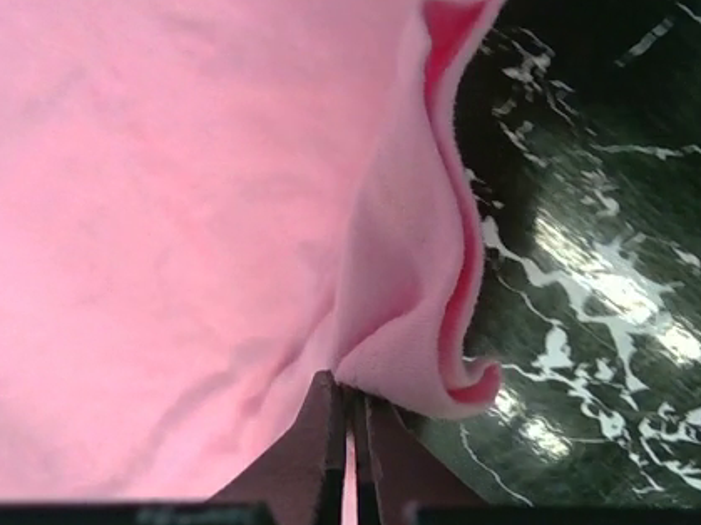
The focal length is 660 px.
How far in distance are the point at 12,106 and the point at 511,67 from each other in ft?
0.638

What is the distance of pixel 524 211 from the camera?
0.202 m

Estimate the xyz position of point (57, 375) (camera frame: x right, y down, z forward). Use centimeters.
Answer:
(-15.7, 6.1, 34.7)

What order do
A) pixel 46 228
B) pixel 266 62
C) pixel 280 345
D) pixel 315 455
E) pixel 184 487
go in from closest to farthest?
pixel 315 455, pixel 266 62, pixel 280 345, pixel 46 228, pixel 184 487

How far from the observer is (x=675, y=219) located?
0.186m

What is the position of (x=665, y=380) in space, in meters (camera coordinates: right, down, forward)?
(0.103, 0.039, 0.211)

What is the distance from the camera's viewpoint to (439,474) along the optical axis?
0.283 feet

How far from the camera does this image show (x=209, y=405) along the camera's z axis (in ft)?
1.009

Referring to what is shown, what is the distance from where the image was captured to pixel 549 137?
0.618ft

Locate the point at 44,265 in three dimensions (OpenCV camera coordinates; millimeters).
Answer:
(-142, 1, 304)

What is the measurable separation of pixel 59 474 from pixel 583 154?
36.8 cm

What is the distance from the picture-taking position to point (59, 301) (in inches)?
12.36

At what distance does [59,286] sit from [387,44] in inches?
7.92

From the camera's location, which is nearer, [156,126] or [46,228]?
[156,126]

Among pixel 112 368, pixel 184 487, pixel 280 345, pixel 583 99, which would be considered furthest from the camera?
pixel 184 487

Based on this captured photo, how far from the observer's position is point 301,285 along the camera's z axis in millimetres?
248

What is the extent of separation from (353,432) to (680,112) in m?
0.126

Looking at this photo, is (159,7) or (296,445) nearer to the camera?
(296,445)

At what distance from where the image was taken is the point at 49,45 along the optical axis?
241 mm

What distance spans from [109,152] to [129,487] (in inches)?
8.46

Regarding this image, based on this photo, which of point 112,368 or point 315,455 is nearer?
point 315,455

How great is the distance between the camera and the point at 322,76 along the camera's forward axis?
0.205 metres

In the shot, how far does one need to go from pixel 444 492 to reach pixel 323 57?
0.154 meters
